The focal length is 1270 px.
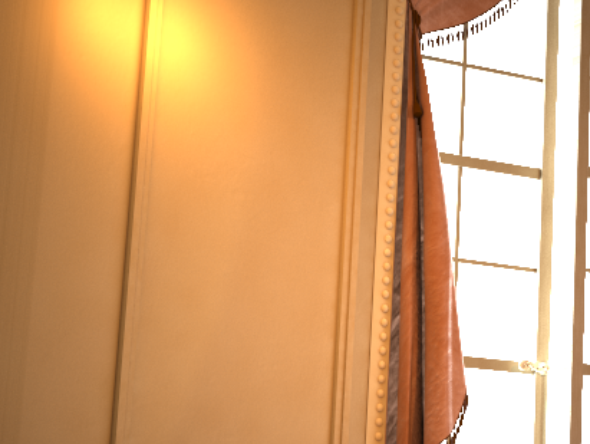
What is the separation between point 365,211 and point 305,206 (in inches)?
7.8

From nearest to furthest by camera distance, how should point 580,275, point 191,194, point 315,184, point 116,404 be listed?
point 116,404 < point 191,194 < point 315,184 < point 580,275

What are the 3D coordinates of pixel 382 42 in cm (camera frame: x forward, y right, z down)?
(362, 25, -50)

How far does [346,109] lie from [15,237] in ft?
3.57

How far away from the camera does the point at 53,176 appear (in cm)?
288

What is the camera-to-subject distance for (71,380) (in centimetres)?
285

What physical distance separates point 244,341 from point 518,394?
1.07 metres

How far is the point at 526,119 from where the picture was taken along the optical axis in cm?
405

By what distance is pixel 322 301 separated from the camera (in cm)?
337

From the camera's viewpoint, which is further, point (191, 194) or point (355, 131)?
point (355, 131)

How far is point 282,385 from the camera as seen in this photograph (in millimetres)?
3252

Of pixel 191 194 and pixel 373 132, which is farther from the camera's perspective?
pixel 373 132

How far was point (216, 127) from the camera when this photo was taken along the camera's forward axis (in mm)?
3240

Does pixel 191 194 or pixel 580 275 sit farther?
pixel 580 275

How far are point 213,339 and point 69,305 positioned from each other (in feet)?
1.37

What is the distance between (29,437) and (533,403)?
1713mm

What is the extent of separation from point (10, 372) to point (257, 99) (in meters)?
1.01

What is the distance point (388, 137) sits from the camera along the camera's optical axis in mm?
3567

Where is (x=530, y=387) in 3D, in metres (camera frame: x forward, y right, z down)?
(3.88, 0.73, 0.51)

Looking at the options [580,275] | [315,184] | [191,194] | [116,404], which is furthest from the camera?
[580,275]

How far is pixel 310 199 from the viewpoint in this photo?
3.39 metres

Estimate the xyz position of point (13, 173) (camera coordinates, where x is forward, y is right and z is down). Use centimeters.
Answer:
(280, -60, -10)

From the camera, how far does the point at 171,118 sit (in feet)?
10.3
